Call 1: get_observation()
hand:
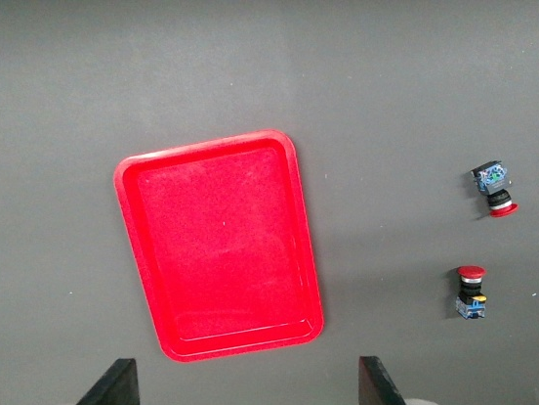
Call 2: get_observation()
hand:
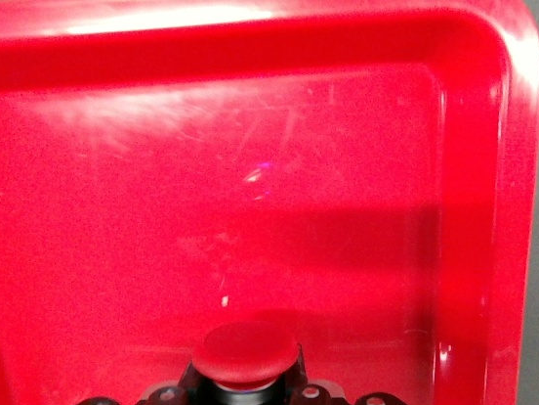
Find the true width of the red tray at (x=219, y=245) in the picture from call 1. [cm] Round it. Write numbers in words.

twenty-seven centimetres

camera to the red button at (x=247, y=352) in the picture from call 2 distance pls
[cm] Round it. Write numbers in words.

thirteen centimetres

